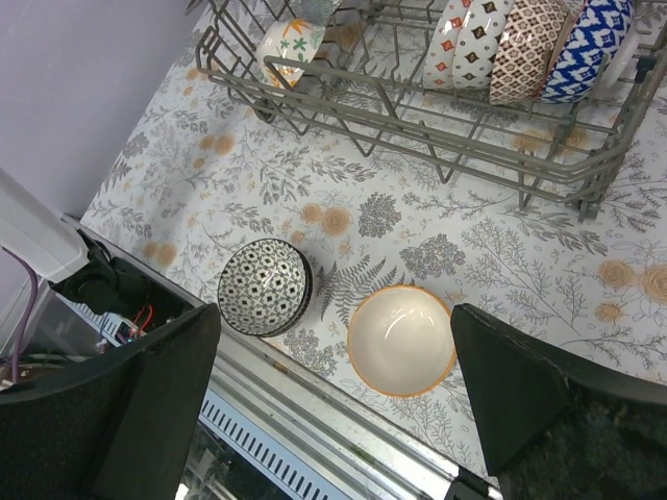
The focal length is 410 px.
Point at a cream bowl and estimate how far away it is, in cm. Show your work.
Pixel: (401, 351)
Endpoints: (392, 286), (408, 396)
Span in pixels = sqrt((408 - 392)^2 + (396 - 286)^2) = 111 px
Physical span: about 11.0 cm
Distance from the camera = focal length * physical span / span in pixels = 410 * 11.0 / 111 = 40.6 cm
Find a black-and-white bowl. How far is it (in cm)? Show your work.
Pixel: (265, 289)
Endpoints: (265, 240), (265, 335)
Span in pixels = 335 - 240 = 95 px
Physical span: about 11.3 cm
Distance from the camera = focal length * physical span / span in pixels = 410 * 11.3 / 95 = 48.8 cm
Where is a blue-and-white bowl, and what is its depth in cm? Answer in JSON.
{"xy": [600, 28], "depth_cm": 33.7}
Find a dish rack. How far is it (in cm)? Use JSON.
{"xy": [559, 153], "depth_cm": 44.9}
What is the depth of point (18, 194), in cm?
41.3
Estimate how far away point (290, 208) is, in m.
0.58
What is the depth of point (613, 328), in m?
0.38
